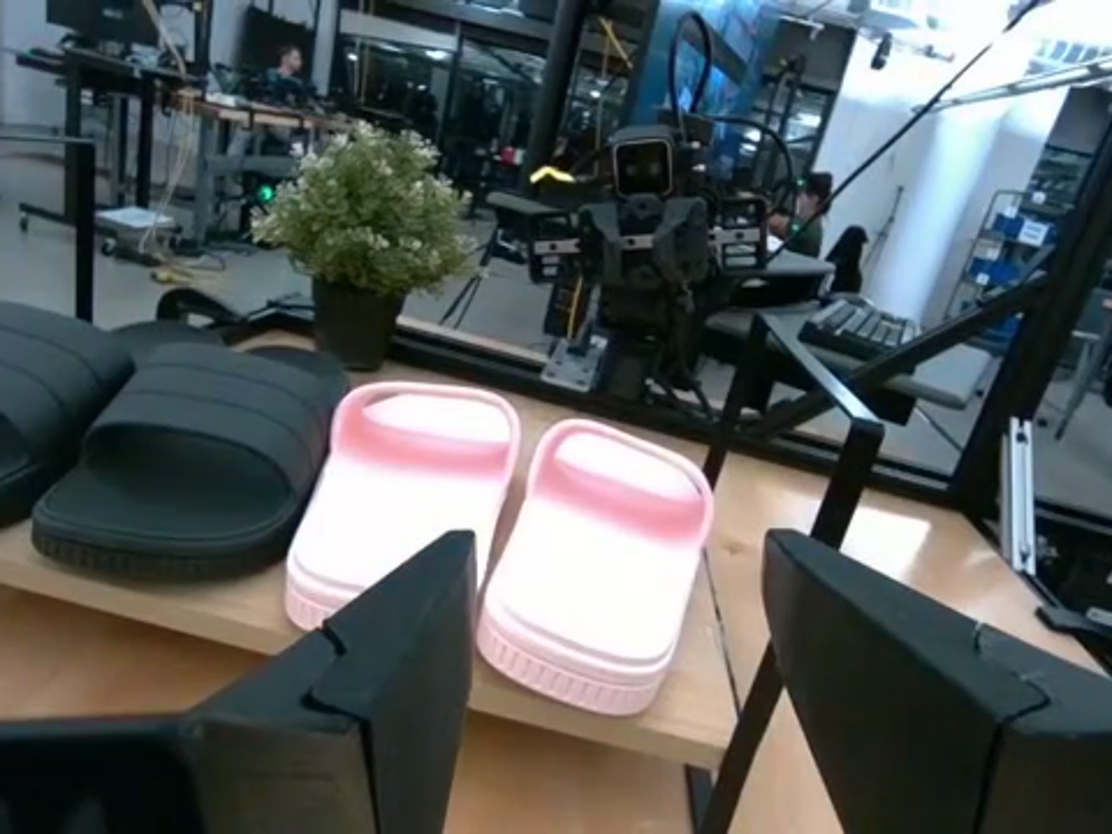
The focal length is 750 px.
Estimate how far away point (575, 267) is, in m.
0.606
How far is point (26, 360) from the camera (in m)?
0.326
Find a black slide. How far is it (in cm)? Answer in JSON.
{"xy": [179, 501], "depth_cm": 31.3}
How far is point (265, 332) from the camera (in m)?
0.750
